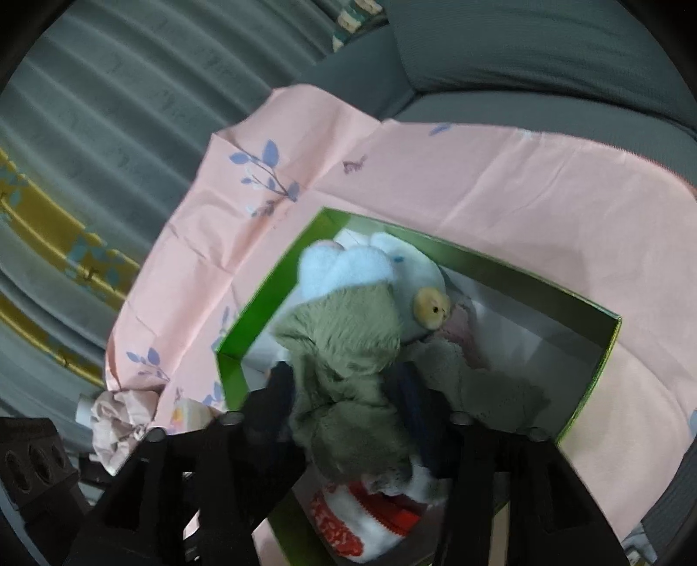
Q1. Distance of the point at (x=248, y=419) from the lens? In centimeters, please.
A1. 7.7

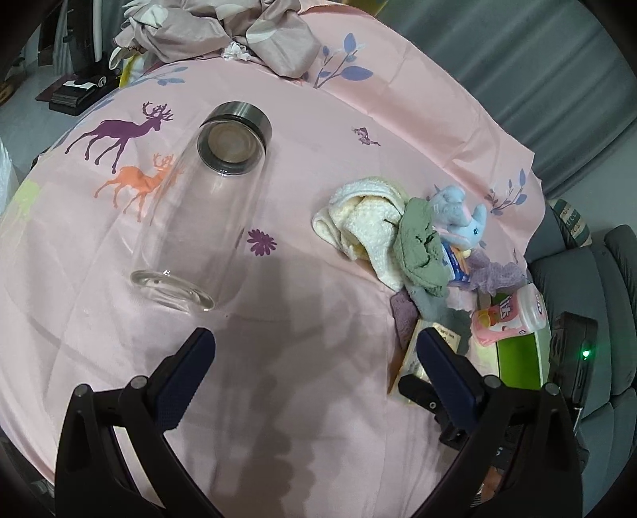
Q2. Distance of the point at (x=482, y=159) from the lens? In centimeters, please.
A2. 50.2

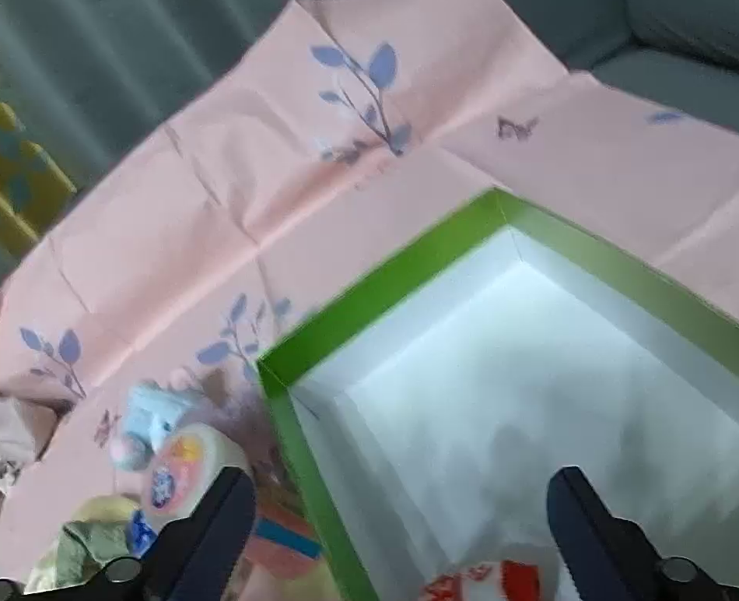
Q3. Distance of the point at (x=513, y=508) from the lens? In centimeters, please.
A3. 22.7

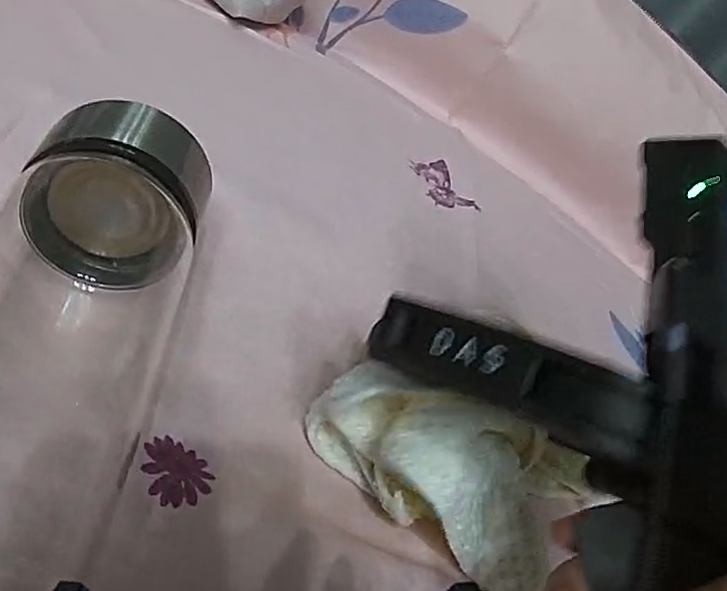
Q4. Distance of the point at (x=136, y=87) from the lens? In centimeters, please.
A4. 29.7

